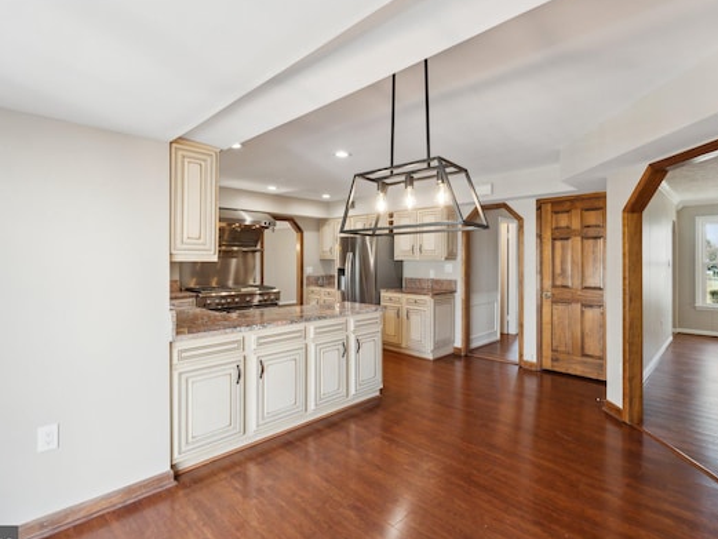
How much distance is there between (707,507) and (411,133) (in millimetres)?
3128

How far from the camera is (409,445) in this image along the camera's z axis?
289 centimetres

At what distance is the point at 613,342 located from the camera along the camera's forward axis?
3384 millimetres

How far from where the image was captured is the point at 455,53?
2.09 metres

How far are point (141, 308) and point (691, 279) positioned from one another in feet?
28.4

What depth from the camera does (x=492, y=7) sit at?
1232mm

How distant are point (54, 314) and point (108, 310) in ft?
0.79

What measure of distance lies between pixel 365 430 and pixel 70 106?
9.30ft

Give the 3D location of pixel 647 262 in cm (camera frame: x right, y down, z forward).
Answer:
(315, -8, 421)

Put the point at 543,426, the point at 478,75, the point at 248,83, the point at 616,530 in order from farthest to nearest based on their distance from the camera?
the point at 543,426 > the point at 478,75 > the point at 616,530 > the point at 248,83

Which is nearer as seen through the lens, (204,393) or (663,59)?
(663,59)

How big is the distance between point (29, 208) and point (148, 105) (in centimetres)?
82

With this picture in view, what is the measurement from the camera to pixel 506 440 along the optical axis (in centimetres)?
296

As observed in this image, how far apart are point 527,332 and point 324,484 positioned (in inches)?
138

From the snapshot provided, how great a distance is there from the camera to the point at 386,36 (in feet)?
4.79

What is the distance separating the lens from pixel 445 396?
392cm

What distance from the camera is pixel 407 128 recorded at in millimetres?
3228

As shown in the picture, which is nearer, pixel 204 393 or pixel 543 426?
pixel 204 393

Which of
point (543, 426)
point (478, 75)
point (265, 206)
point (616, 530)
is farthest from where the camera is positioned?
point (265, 206)

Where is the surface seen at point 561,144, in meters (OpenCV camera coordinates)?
(1.86, -1.15, 3.52)

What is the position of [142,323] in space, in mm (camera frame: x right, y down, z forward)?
(-1295, 321, 2351)

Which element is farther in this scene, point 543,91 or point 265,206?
point 265,206

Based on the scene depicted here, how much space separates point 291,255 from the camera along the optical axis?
730 cm
